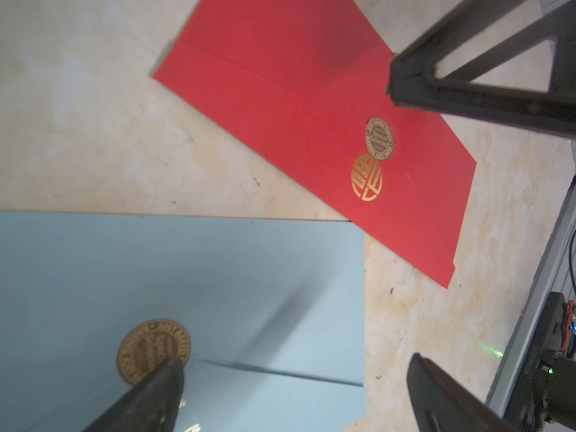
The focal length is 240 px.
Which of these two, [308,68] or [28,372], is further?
[308,68]

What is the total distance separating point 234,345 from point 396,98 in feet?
0.37

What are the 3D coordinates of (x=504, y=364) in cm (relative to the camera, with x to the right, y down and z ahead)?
(21.5, 13.7, 23.0)

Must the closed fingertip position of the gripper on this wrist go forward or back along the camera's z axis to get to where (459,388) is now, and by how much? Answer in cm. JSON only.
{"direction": "back", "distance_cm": 2.0}

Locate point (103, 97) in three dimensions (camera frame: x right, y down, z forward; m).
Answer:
(-0.062, -0.037, 0.084)

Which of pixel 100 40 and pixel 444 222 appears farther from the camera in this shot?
pixel 444 222

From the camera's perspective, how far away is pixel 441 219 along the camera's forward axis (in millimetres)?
180

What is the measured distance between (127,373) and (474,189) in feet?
0.85

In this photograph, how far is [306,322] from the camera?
4.76 inches

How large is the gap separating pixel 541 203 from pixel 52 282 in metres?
0.43

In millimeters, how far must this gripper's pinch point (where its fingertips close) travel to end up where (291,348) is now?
24

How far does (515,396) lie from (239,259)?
0.31 m

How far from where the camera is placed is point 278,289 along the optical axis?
11.3 centimetres

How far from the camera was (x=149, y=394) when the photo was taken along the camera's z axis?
0.228 feet

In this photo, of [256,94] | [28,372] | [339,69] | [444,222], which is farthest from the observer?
[444,222]

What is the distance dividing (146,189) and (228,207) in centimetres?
3.1

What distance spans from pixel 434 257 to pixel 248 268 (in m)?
0.14

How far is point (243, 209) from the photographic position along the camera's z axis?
4.19 inches

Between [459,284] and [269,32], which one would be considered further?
[459,284]

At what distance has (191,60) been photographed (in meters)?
0.10

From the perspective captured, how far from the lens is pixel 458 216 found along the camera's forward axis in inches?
7.57

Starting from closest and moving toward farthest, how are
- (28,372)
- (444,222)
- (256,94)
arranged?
1. (28,372)
2. (256,94)
3. (444,222)

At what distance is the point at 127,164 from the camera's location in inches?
3.41

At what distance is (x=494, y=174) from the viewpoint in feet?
0.74

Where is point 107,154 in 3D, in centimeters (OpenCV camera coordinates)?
(-6.2, -1.9, 8.4)

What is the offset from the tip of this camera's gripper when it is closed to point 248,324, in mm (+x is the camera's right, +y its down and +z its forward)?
(-18, -10, 13)

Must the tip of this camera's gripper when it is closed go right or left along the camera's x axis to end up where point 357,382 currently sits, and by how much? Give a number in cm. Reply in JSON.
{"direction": "right", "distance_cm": 4.0}
